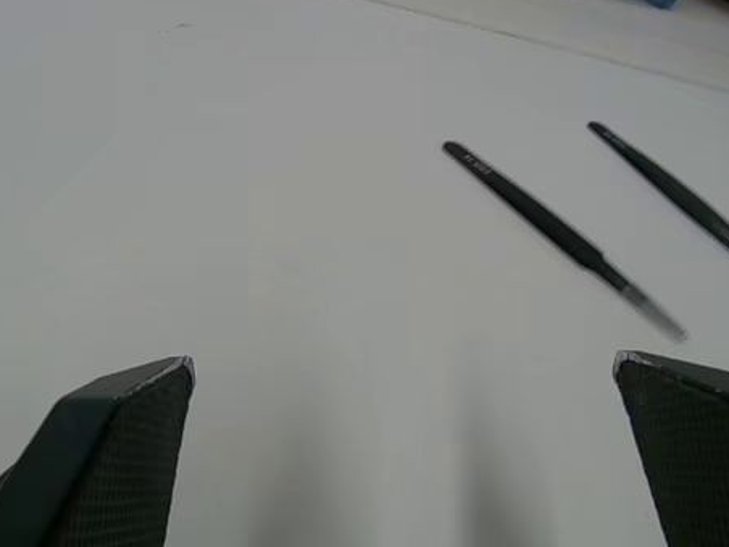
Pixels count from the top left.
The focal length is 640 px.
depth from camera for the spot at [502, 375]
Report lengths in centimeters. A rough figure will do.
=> The camera is 16 centimeters from the spot at [502, 375].
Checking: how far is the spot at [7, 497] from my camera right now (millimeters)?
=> The camera is 59 millimeters from the spot at [7, 497].
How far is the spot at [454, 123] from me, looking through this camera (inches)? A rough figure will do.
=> About 10 inches.
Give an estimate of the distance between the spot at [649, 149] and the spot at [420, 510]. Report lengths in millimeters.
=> Just about 212 millimeters.
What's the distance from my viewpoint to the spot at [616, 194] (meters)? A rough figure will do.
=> It's about 0.24 meters away.
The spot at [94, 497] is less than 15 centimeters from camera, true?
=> Yes
